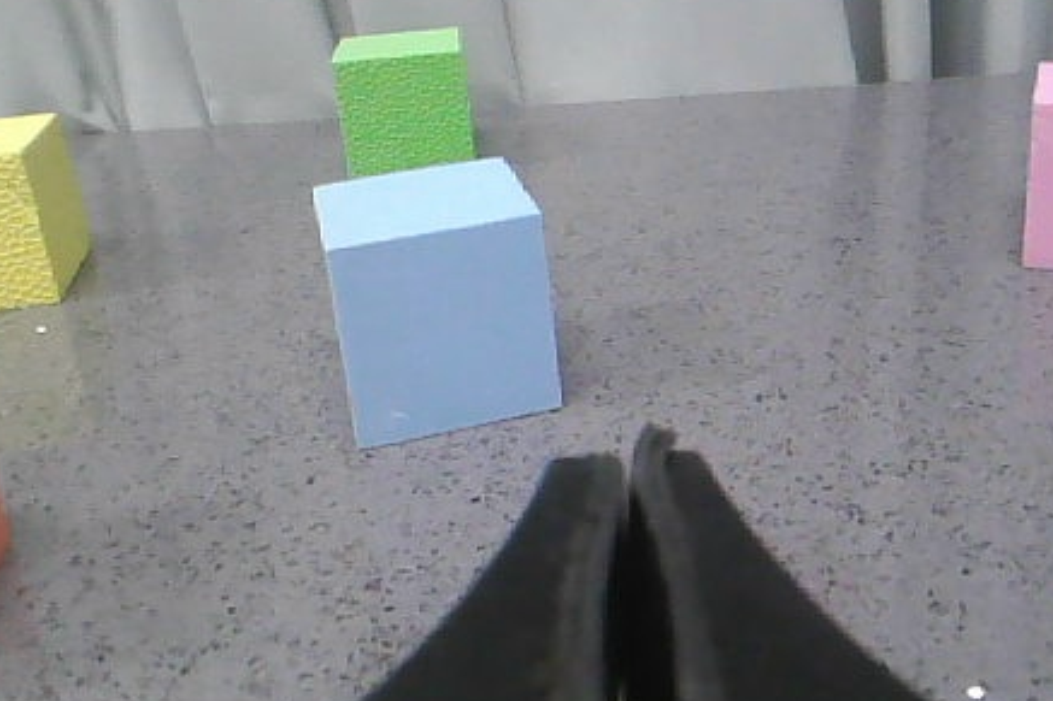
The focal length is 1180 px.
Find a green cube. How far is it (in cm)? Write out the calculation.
Position in the image: (406, 104)
Endpoints: (341, 108), (465, 92)
Apparent size = sqrt((465 - 341)^2 + (108 - 92)^2) = 125 px
Physical size ≈ 5.8 cm
Distance = focal length * physical size / apparent size = 1180 * 5.8 / 125 = 54.8 cm
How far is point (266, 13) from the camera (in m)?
0.67
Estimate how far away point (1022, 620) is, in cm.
25.0
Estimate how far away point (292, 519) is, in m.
0.31
